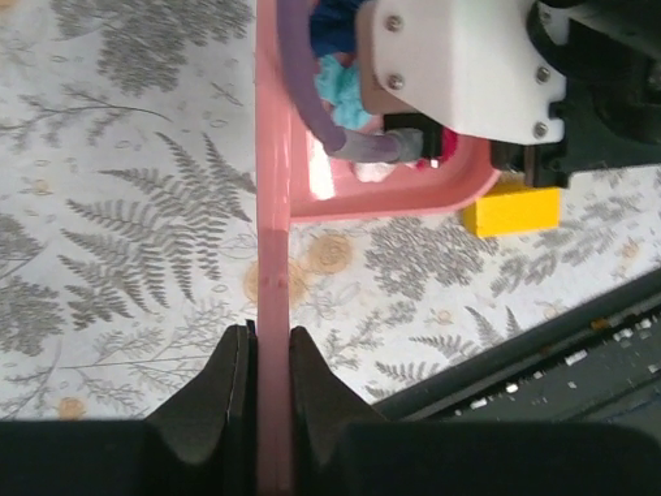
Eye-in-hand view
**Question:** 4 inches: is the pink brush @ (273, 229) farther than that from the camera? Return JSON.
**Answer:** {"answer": true}

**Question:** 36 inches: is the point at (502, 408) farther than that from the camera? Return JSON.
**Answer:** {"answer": false}

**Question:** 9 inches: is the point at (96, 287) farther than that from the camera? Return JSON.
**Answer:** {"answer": true}

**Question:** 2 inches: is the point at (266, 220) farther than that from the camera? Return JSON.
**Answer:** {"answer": true}

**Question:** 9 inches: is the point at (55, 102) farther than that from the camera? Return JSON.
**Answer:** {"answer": true}

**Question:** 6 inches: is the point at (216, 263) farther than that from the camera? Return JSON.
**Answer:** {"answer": true}

